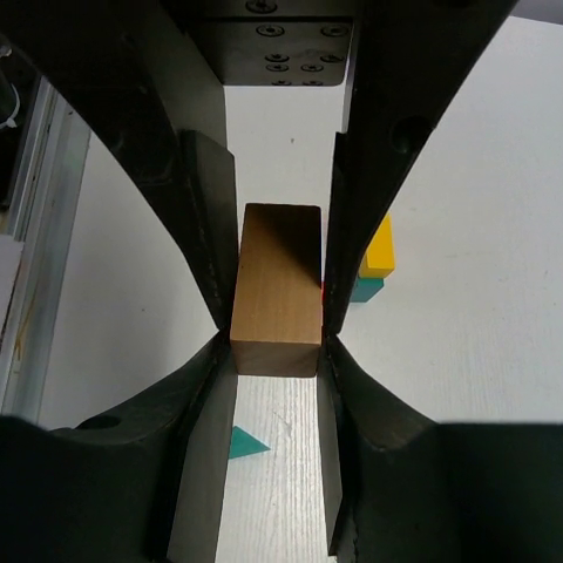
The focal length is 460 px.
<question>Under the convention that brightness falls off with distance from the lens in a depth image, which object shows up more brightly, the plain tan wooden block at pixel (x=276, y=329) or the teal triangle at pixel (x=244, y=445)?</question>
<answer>the plain tan wooden block</answer>
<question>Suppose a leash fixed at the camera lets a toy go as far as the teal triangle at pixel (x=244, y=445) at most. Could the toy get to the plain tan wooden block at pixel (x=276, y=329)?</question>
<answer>yes</answer>
